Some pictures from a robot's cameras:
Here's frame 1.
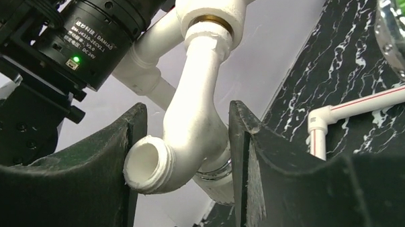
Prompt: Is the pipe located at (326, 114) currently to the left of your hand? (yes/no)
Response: no

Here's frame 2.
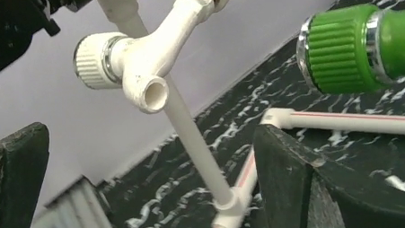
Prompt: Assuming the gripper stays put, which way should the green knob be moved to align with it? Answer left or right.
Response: left

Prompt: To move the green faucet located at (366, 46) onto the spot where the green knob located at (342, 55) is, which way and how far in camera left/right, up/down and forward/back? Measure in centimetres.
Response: 0.8 to the left, 0.3 down, 0.4 forward

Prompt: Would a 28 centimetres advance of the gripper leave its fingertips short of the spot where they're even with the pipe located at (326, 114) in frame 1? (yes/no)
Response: no

